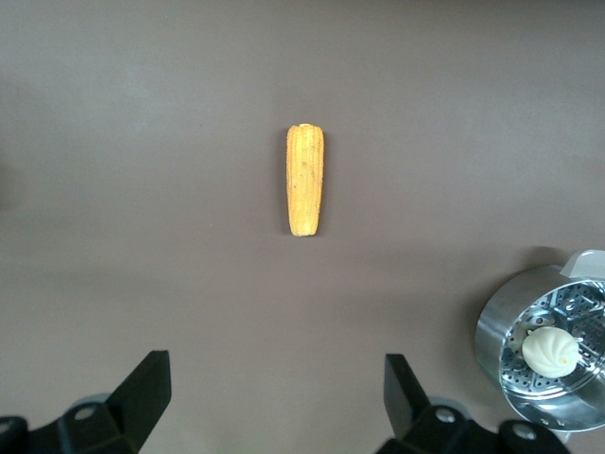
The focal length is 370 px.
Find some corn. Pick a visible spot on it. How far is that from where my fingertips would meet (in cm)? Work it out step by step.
Where the fingertips would meet: at (280, 361), depth ≈ 16.4 cm
Corn: at (305, 137), depth ≈ 49.1 cm
Ahead = object depth - fingertip depth = 49.1 - 16.4 = 32.7 cm
Right of the fingertips ≈ 1.2 cm
Down from the fingertips ≈ -18.2 cm
Straight-line distance = sqrt(ahead^2 + right^2 + down^2) = sqrt(32.7^2 + 1.2^2 + (-18.2)^2) = 37.4 cm
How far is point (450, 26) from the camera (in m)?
0.51
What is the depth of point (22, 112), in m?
0.52
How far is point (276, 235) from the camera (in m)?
0.56
